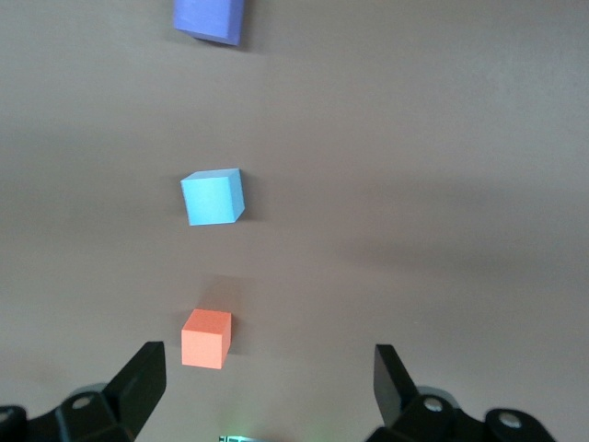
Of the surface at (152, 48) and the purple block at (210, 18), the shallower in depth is the purple block at (210, 18).
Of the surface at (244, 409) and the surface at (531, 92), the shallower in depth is the surface at (531, 92).
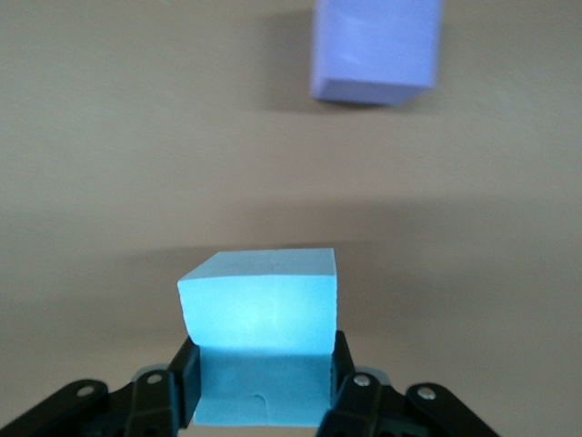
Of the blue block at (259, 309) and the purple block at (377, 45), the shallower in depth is the blue block.
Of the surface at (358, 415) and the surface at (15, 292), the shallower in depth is the surface at (358, 415).
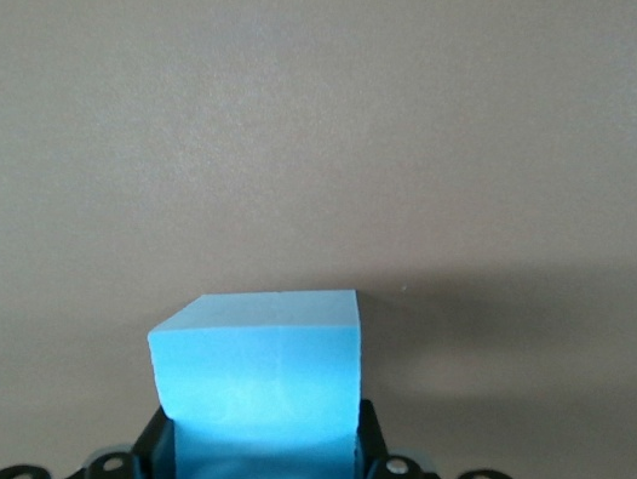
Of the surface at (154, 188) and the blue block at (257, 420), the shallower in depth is the blue block at (257, 420).
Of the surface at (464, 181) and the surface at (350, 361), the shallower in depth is the surface at (350, 361).
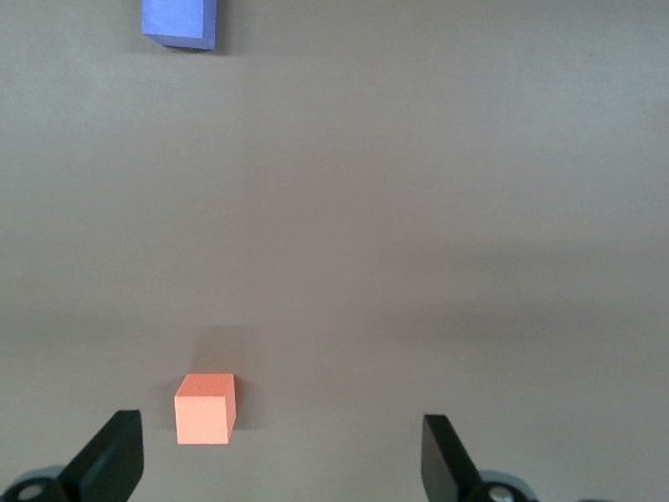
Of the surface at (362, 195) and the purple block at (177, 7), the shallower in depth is the purple block at (177, 7).
